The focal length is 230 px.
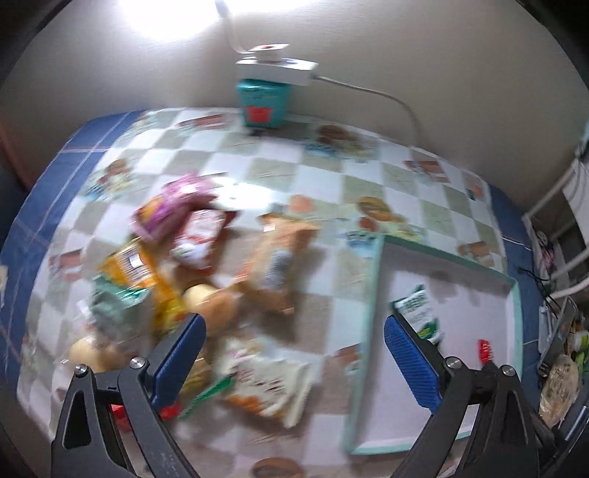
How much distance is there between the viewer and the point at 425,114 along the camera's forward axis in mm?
320

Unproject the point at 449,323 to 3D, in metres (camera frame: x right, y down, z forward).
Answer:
(0.200, 0.090, 0.229)

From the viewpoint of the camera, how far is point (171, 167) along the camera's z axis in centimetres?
29.3

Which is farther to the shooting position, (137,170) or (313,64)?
(137,170)

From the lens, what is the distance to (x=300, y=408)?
180mm

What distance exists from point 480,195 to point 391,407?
44.6cm

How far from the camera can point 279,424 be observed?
0.170 meters

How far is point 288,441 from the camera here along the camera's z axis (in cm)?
16.2

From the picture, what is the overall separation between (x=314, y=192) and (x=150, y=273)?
0.222m

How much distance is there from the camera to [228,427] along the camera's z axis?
0.162 meters

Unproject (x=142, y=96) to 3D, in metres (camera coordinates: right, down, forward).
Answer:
(-0.352, -0.365, 0.342)

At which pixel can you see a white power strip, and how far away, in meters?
(276, 71), 0.257 meters

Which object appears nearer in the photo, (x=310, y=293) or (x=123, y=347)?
(x=123, y=347)

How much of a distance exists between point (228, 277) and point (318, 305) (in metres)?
0.098

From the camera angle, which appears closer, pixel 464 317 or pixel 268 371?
pixel 268 371

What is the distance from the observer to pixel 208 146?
1.050 feet

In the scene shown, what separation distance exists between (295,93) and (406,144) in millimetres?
238

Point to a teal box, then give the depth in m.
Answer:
(263, 103), 0.299 m

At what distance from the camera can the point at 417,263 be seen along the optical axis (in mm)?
258
